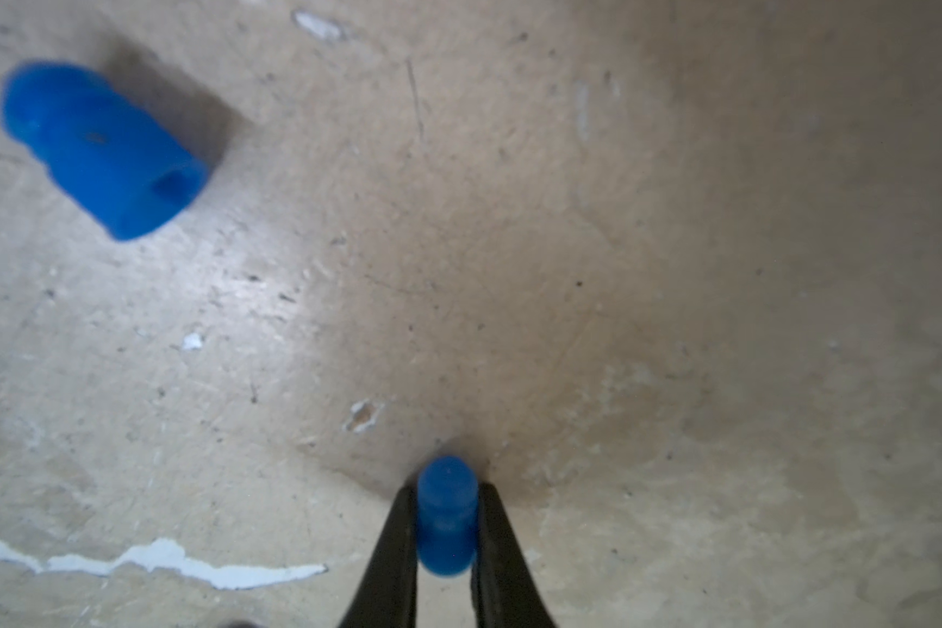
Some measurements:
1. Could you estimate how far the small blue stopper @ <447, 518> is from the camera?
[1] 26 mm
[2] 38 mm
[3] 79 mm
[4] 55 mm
3
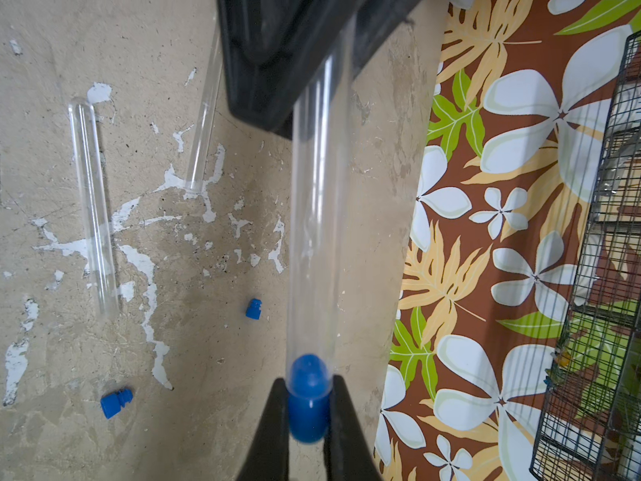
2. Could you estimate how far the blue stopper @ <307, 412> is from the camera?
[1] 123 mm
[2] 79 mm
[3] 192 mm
2
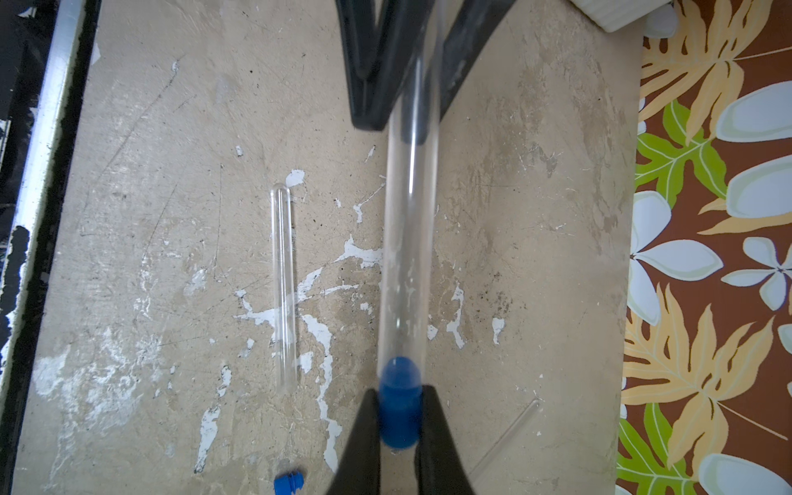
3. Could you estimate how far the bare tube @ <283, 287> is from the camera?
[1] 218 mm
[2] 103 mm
1
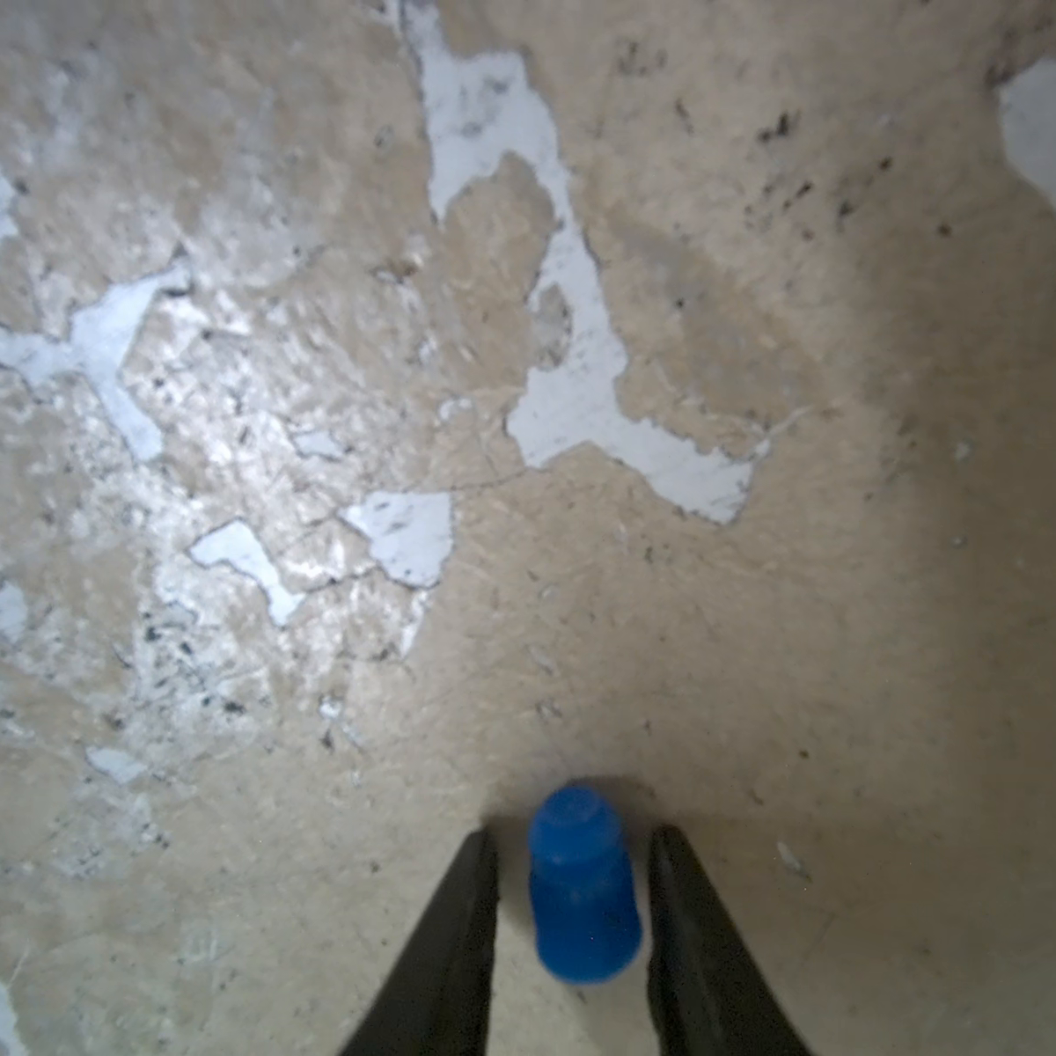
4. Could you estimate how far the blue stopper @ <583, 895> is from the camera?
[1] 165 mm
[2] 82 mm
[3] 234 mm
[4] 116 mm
2
